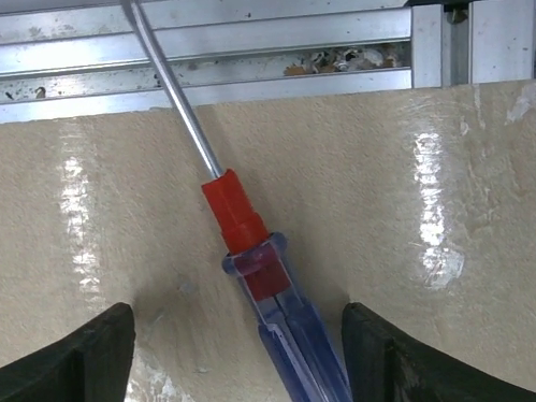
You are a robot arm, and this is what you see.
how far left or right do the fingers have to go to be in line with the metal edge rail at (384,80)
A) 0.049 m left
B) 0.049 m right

B

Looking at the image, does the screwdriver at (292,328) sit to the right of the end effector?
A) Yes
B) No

A

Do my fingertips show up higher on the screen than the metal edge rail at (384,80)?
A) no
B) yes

A

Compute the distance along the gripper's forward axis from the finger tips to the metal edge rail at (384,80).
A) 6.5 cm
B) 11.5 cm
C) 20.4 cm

A

